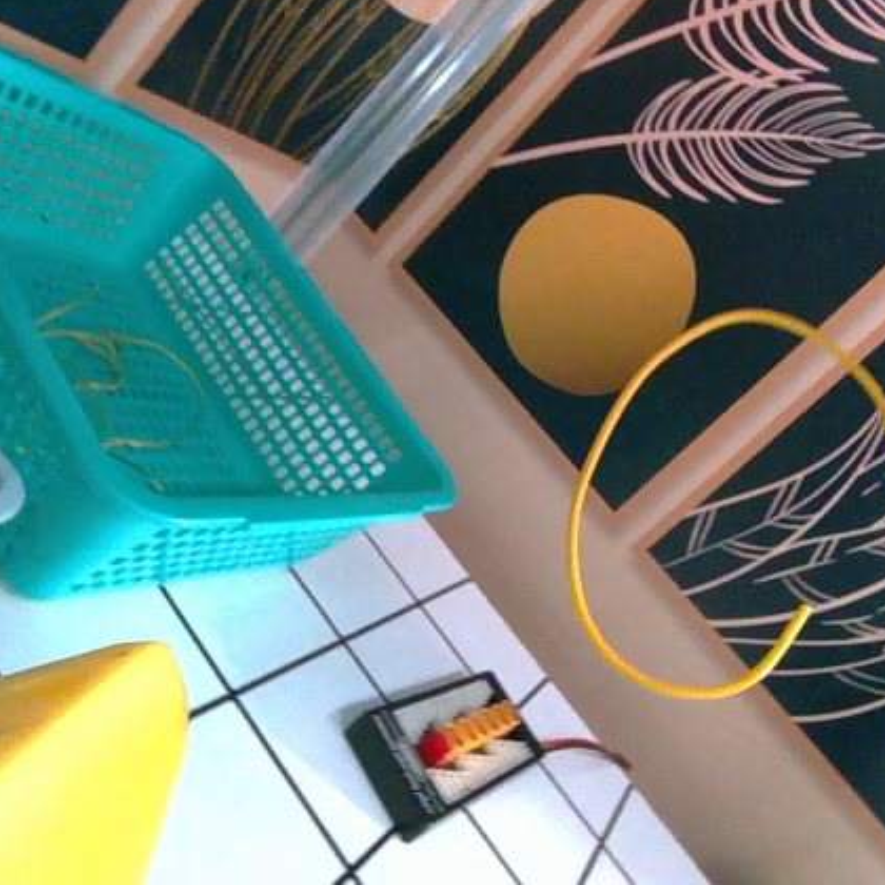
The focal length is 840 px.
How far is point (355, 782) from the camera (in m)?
0.43
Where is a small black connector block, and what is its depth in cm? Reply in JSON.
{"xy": [418, 795], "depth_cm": 42.8}
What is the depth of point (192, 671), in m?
0.40
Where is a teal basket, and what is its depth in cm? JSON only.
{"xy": [43, 220], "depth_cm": 55.5}
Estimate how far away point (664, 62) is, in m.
0.72
